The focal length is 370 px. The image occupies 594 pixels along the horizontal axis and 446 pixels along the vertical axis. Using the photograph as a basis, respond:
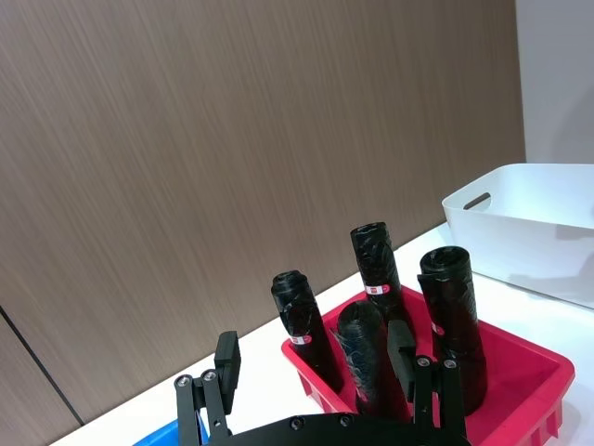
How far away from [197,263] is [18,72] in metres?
0.32

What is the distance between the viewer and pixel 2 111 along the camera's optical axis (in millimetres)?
421

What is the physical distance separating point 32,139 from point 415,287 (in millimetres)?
577

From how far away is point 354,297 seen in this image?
0.49 meters

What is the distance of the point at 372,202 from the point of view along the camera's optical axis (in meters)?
0.68

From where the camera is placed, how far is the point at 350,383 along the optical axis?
453 mm

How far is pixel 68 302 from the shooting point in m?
0.49

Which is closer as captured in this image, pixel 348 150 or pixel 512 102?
pixel 348 150

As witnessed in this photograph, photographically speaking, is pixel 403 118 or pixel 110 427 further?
pixel 403 118

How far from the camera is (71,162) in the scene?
1.512 feet

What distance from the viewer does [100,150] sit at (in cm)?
47.3

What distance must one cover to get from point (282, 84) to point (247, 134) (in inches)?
3.78

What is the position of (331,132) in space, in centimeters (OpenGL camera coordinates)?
(5.6, 14.4, -61.7)

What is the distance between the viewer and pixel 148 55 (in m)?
0.48

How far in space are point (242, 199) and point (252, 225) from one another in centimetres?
4.6

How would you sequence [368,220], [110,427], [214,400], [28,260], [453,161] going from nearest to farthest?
[214,400]
[28,260]
[110,427]
[368,220]
[453,161]

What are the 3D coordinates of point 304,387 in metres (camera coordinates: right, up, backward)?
(0.008, -0.212, -0.454)

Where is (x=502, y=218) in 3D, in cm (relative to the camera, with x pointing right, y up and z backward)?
(26.9, -0.1, -48.0)

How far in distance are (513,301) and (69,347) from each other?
2.018ft

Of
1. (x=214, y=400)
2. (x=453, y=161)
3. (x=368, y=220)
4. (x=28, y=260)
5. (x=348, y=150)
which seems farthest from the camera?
(x=453, y=161)

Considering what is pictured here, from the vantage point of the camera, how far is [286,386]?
1.596 feet

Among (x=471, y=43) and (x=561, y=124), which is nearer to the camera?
(x=471, y=43)

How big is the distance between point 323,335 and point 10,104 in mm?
454
